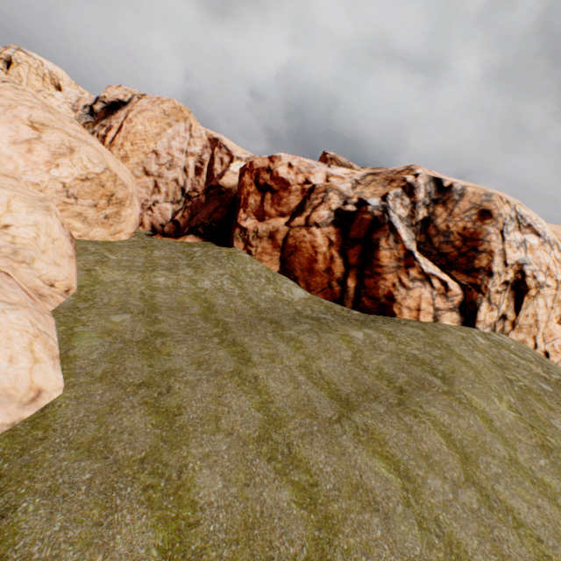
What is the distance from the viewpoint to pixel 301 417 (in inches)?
378

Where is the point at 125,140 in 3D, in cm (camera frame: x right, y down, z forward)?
(-3061, -2766, 5550)

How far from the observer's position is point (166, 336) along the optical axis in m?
12.7

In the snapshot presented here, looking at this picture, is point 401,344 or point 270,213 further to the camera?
point 270,213

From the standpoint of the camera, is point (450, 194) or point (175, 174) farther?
point (175, 174)

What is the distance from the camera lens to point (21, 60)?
212ft

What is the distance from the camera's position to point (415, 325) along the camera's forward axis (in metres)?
19.4

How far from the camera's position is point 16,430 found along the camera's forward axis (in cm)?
686

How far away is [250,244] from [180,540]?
22810 mm

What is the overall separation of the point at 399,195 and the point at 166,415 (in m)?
23.5

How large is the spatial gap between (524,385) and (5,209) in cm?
2866

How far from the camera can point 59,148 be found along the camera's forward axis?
21531mm

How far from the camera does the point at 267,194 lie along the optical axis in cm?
2884

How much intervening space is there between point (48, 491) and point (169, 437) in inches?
99.0

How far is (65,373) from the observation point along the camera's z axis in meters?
9.12

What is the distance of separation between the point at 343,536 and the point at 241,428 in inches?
142

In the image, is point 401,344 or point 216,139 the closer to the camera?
point 401,344

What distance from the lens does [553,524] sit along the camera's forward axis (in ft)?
28.4

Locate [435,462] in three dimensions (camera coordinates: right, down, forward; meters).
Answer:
(5.04, 5.93, 9.14)

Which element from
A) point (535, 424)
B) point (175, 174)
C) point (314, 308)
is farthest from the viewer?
point (175, 174)

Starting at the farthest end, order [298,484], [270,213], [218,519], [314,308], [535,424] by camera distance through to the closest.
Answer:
[270,213] > [314,308] > [535,424] > [298,484] > [218,519]

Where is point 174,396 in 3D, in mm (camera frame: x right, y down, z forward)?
(-3395, 3733, 9016)

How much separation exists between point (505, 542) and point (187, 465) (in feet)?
28.7
